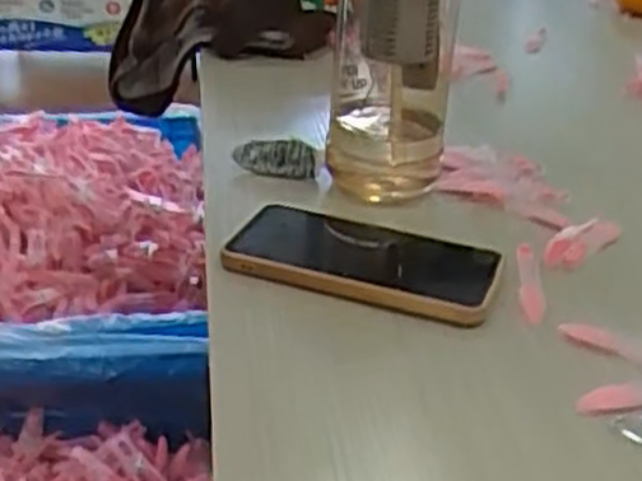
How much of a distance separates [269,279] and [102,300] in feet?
2.207

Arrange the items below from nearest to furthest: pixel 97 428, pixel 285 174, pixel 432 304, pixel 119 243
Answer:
pixel 432 304 < pixel 285 174 < pixel 97 428 < pixel 119 243

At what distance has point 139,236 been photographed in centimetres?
126.7

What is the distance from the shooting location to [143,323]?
1.048m

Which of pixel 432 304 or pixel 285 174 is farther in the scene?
pixel 285 174

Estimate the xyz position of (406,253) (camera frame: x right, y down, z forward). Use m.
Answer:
(0.057, 0.009, 0.621)

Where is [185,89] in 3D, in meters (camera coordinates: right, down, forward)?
(-0.309, -0.345, 2.159)

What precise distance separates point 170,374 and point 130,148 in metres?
0.491

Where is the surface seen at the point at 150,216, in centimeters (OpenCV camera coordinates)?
(-22.4, -3.2, 126.5)

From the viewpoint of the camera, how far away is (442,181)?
0.634 metres

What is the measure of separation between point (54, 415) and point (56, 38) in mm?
1895

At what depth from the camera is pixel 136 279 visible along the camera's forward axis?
1.201 metres

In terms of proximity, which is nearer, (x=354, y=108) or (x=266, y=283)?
(x=266, y=283)

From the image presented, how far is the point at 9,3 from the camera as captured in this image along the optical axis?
2.691 meters

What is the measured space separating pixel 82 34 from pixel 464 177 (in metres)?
2.215

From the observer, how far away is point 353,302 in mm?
532

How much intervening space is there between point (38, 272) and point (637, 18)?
0.788 metres

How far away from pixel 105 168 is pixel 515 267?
0.956 m

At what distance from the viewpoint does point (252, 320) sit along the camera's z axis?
582 mm

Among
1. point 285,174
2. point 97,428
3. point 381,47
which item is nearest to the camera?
point 381,47

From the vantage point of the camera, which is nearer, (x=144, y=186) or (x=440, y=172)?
(x=440, y=172)

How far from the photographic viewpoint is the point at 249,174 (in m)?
0.658

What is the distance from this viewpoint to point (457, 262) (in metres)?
0.619
